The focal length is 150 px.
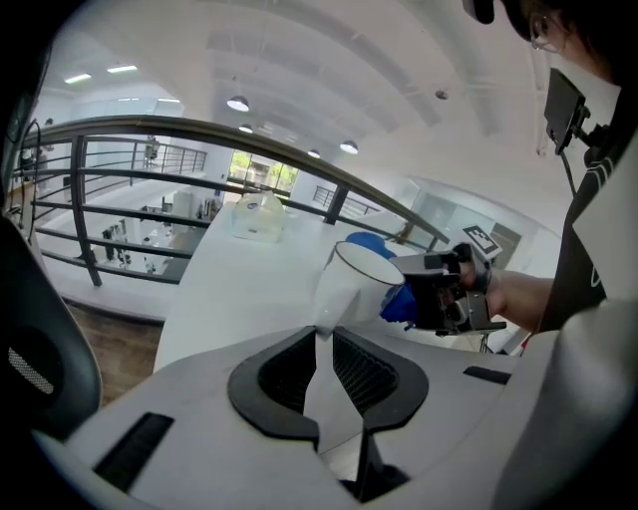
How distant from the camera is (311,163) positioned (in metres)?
0.57

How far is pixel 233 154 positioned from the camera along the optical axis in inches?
205.75

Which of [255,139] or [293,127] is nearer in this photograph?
[255,139]

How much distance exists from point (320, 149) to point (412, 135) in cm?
375.5

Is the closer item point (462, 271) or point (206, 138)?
point (462, 271)

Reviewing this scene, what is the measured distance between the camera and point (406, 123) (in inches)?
126.71

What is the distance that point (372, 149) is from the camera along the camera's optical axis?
14.378 ft

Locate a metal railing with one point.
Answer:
(120, 138)

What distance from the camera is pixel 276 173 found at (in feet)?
19.99

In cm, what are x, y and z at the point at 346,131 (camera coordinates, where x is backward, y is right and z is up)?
(-450.6, 86.6, 439.4)

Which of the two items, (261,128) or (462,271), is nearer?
(462,271)

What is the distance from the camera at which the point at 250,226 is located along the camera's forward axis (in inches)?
10.99

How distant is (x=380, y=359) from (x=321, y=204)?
709.9 centimetres

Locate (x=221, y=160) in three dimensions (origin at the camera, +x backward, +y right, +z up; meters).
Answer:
(-5.081, -4.229, 3.955)

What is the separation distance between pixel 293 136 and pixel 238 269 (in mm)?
6958

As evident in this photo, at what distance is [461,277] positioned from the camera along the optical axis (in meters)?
0.16

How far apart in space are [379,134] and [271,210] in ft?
19.04

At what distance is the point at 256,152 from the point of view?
19.21 inches
